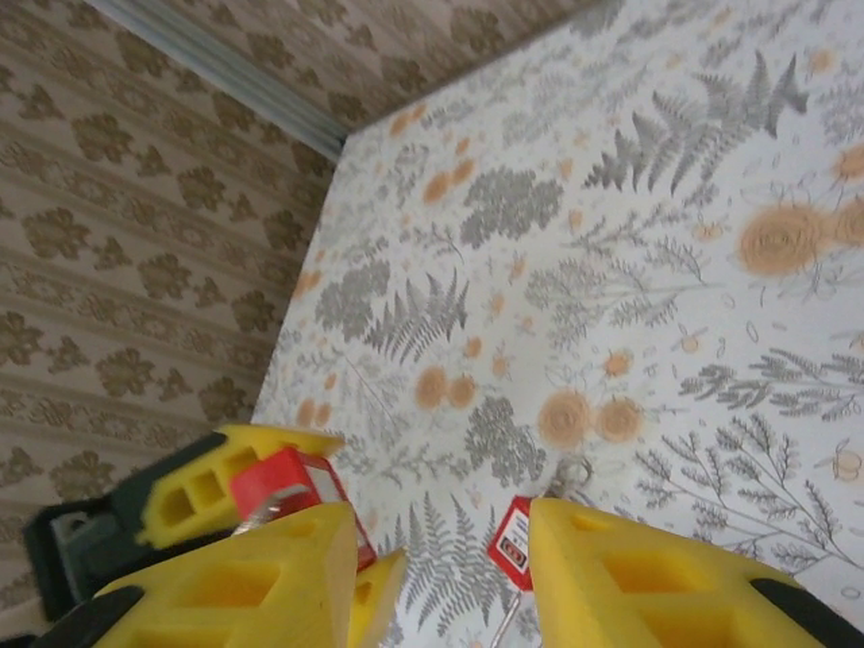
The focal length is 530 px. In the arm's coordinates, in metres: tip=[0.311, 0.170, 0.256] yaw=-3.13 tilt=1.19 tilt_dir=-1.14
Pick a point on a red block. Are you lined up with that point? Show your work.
Red block: at (289, 466)
Spot straight below the gripper: (821, 604)
Error right in the image ≈ -0.062 m
Error up in the image ≈ 0.026 m
Image right, in the arm's axes = (cos(yaw), sin(yaw)) = (cos(-3.13), sin(-3.13)) = (-1.000, -0.012)
Image up, in the arm's axes = (-sin(yaw), cos(yaw)) = (0.012, -1.000)
Move = error right × image right + error up × image up = -0.062 × (-1.000, -0.012) + 0.026 × (0.012, -1.000) = (0.062, -0.025) m
Goal = tip + move = (0.311, 0.170) + (0.062, -0.025) = (0.373, 0.145) m
Length of the move = √(0.062² + (-0.025)²) = 0.067 m
Lined up (within 0.02 m)? 0.067 ≥ 0.02, so no
